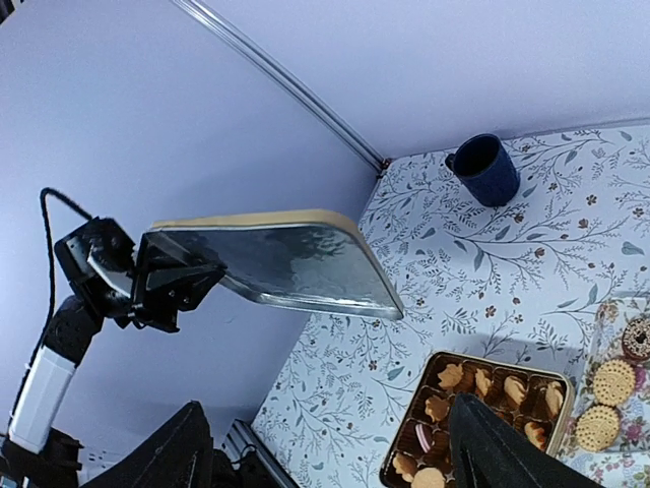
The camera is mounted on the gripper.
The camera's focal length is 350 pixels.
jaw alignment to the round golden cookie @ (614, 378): right: 11.3 inches, down: 5.5 inches
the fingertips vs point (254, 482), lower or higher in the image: higher
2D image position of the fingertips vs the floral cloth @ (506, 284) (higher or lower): lower
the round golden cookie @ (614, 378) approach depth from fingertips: 3.9 inches
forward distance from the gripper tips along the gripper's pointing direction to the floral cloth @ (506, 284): 11.7 inches
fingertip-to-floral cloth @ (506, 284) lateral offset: right: 9.6 inches
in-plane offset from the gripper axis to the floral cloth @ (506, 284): right: 9.6 inches, down: 5.8 inches
